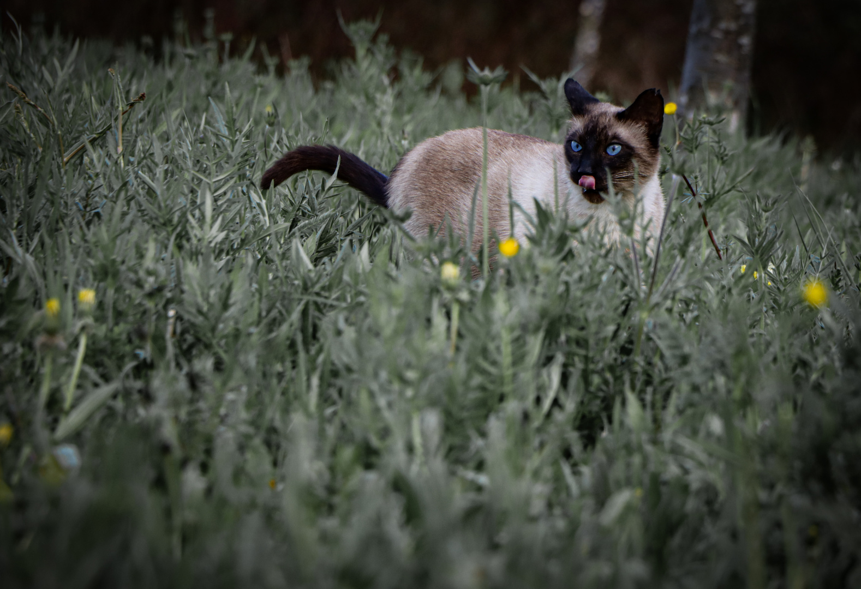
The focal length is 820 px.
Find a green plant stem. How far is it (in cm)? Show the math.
Position in the image: (485, 186)
Edges: (483, 84), (485, 277)
Span in pixels = √((485 − 483)² + (277 − 84)²) = 193 px
Physical span ≈ 16.8 cm
Distance from the camera = focal length × physical span ÷ span in pixels = 820 × 16.8 ÷ 193 = 71.4 cm
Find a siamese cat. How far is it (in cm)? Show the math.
Position in the image: (516, 171)
Edges: (261, 185), (657, 161)
Span in pixels = √((657 − 261)² + (185 − 161)²) = 397 px
Physical span ≈ 45.8 cm
Distance from the camera = focal length × physical span ÷ span in pixels = 820 × 45.8 ÷ 397 = 94.6 cm
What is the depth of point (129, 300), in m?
0.669
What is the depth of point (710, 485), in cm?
60.1
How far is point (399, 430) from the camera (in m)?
0.583
